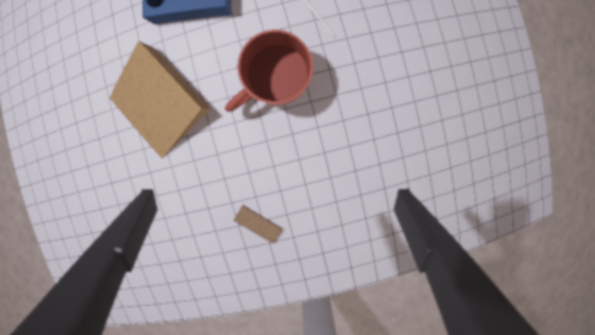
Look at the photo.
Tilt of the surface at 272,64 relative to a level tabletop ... 0 deg
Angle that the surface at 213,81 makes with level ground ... 0 deg
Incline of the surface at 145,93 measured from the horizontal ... 27 deg
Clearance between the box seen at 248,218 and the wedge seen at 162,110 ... 12.4 centimeters
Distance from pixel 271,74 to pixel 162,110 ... 15.1 centimeters
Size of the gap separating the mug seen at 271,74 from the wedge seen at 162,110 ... 2.8 centimeters
